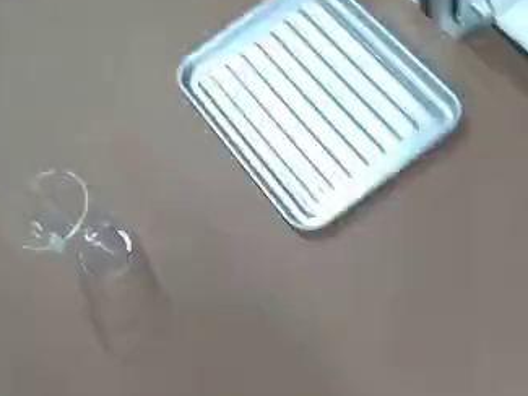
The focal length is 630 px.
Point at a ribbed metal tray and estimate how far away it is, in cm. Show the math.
Position in the image: (324, 106)
Endpoints: (238, 157), (392, 36)
Apparent span = √((392 − 238)² + (157 − 36)²) = 196 px
Actual span ≈ 20.0 cm
Depth = focal length × actual span / apparent span = 630 × 20.0 / 196 = 64.3 cm
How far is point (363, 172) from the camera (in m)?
0.600
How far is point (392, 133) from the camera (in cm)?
60.8
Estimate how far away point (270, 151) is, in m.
0.630
